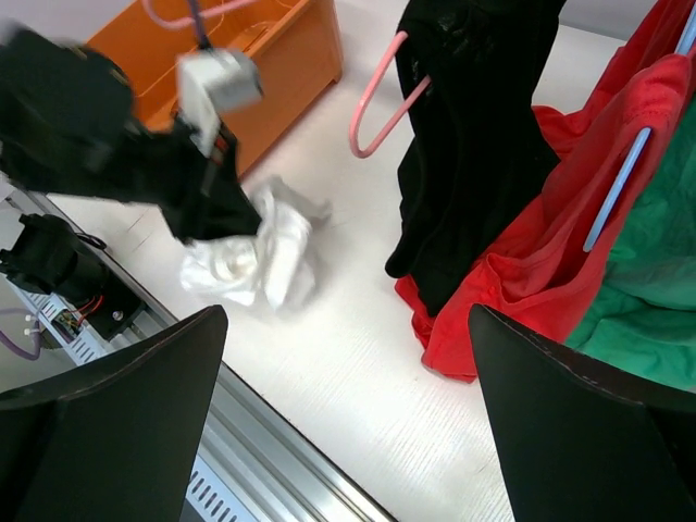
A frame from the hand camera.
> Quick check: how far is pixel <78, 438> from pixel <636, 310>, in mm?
Just about 438 mm.
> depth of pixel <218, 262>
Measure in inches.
About 16.7 in.
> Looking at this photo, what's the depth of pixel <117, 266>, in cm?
62.8 cm.
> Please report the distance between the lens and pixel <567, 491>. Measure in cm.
I'd say 8.4 cm.
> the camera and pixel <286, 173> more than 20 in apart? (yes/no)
Yes.
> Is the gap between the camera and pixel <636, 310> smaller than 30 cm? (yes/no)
No.
